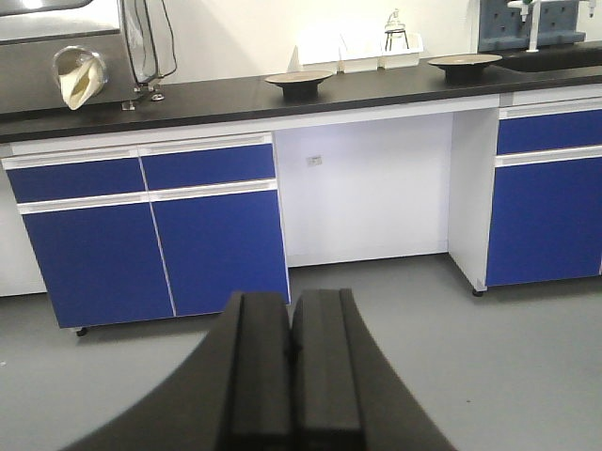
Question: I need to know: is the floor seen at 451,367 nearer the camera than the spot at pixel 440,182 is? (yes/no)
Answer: Yes.

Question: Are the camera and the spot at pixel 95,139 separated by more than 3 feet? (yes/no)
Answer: Yes.

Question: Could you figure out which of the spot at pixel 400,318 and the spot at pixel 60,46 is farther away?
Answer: spot at pixel 400,318

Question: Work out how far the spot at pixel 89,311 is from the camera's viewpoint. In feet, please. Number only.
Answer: 5.1

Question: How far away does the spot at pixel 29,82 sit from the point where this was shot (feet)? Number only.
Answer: 4.7

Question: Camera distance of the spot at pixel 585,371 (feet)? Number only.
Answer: 4.3

